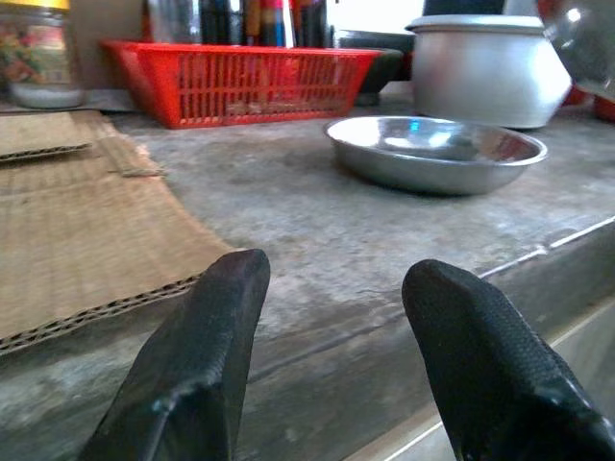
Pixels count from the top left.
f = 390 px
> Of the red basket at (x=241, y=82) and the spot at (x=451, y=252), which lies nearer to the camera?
spot at (x=451, y=252)
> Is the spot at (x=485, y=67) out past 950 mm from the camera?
no
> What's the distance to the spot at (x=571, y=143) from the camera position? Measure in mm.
456
